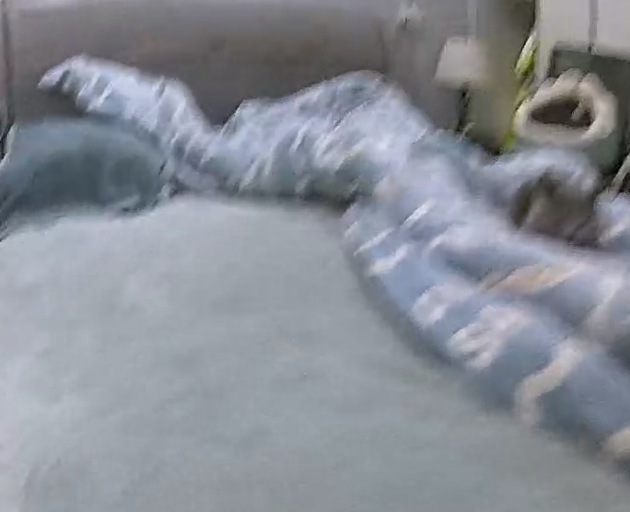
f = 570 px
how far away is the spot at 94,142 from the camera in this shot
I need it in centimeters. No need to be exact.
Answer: 115 centimeters
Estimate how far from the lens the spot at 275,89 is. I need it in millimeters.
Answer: 1992 millimeters
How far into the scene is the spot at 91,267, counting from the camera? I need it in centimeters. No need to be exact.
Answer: 75 centimeters
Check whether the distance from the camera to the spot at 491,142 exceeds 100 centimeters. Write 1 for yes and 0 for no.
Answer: 1
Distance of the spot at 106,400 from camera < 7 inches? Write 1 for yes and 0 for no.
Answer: 0
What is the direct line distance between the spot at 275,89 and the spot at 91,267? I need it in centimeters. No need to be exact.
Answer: 140 centimeters
